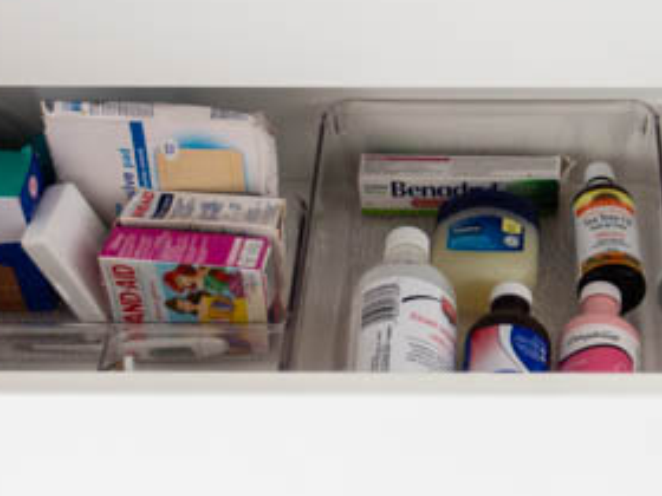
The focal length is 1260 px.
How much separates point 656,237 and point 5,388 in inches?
20.3

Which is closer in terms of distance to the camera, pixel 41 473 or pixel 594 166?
pixel 41 473

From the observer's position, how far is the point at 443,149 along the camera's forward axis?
1.05 meters

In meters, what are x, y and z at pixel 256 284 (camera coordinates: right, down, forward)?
(-0.05, 0.03, 0.90)

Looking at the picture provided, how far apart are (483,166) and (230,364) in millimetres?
258

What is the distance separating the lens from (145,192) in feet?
3.13

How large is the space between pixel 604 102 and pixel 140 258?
39 cm

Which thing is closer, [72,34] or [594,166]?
[72,34]

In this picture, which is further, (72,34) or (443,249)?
(443,249)

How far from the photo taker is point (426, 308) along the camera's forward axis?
878 mm

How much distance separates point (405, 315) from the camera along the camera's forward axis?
2.85ft

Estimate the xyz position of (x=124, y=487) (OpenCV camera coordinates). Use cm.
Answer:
(-13, 15, 81)

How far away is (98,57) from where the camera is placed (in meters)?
0.82

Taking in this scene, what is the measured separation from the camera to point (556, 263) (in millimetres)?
1007

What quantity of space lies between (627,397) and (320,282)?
1.17ft

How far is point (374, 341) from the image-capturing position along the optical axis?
2.84 feet

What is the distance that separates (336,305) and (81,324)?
0.19 meters

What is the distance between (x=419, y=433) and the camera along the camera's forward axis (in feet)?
2.44

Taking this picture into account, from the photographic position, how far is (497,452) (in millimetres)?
751

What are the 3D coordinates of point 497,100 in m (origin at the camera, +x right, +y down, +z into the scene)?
(0.14, -0.12, 1.02)

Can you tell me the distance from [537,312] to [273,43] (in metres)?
0.32
